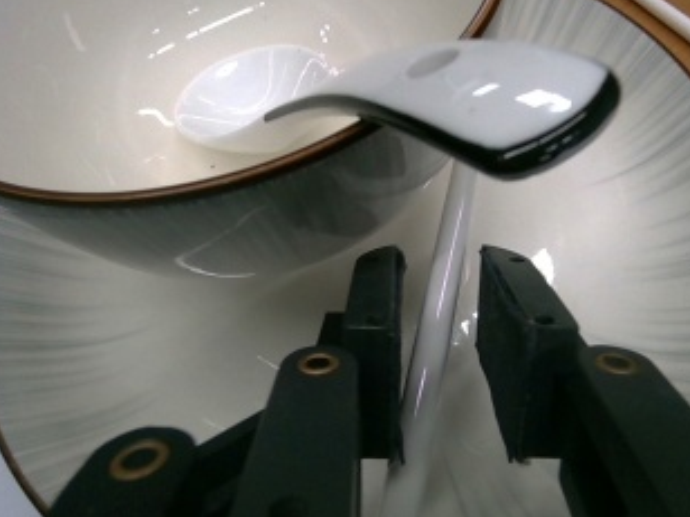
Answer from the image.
1. Which of point <527, 361> or point <32, 27> is the shorter distance from the camera?
That's point <527, 361>.
2. Compute the depth difference, point <626, 191> minus point <527, 381>. Answer in centimetres.
Roughly 5.3 centimetres farther from the camera.
3. The striped ceramic plate at pixel <641, 215> or point <359, 128>: which one is nearer the camera?
Point <359, 128> is the nearer one.
4. How far from the striped ceramic plate at pixel <641, 215> is point <527, 381> in centimetres?
Close to 7.5 centimetres.
5. What depth would a depth sensor at the camera report for point <646, 254> in centimetres?
Depth: 11.2 centimetres.
